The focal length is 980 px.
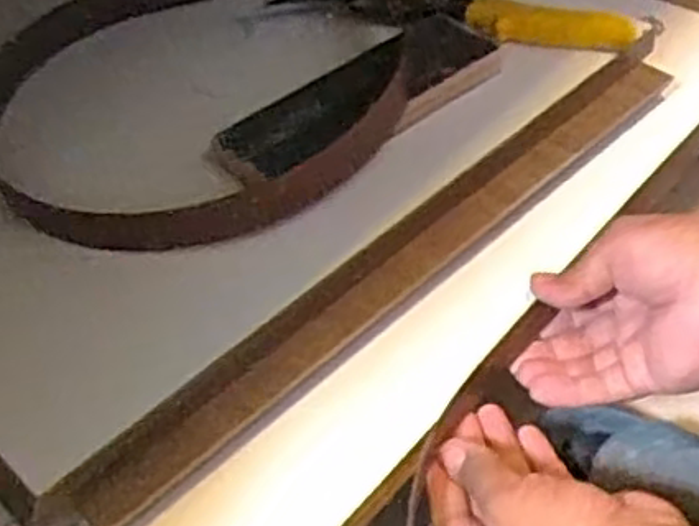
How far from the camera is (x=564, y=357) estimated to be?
528mm

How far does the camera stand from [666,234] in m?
0.456

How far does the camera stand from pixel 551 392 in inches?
20.09

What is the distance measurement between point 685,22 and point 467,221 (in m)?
0.291

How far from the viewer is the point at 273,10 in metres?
0.672

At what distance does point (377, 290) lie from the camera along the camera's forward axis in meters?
0.523

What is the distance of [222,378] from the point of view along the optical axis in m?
0.477

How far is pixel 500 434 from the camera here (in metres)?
0.510

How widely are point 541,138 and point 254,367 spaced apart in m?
0.229

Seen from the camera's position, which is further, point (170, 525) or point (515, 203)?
point (515, 203)

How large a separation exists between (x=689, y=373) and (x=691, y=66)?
0.356m

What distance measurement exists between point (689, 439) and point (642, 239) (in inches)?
5.18

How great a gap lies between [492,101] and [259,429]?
24.6 cm

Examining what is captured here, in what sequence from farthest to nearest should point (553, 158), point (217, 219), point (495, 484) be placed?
1. point (553, 158)
2. point (217, 219)
3. point (495, 484)

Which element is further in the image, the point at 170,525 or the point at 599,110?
the point at 599,110

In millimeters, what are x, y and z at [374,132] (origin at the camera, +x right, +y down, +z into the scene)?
(14, -72, 540)

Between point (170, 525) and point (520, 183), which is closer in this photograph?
point (170, 525)

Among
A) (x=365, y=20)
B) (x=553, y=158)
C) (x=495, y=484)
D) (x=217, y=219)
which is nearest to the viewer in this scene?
(x=495, y=484)

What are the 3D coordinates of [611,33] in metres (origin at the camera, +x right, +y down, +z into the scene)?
(0.165, -0.145, 0.611)

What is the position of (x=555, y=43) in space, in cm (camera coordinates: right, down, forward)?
(13.1, -14.0, 61.6)

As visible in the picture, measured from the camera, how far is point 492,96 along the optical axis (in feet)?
1.950

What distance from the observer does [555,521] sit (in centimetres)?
42.0

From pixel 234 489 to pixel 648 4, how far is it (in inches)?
18.51
